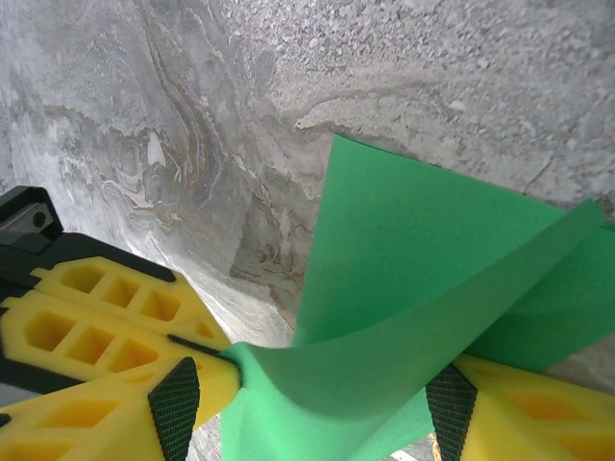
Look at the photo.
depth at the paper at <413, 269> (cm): 9.4
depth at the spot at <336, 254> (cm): 11.3
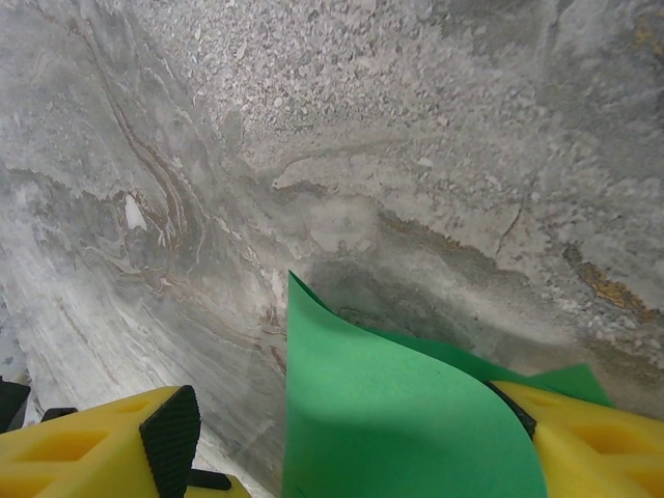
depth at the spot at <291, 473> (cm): 16.0
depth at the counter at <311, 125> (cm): 10.7
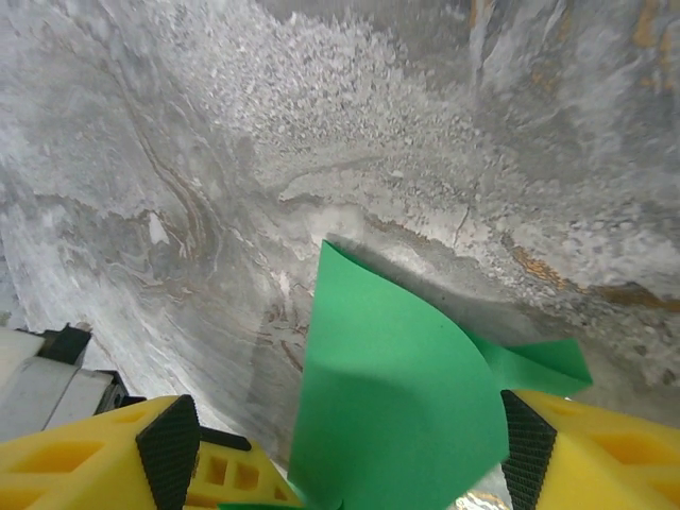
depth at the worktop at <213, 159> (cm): 17.2
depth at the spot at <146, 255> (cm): 24.4
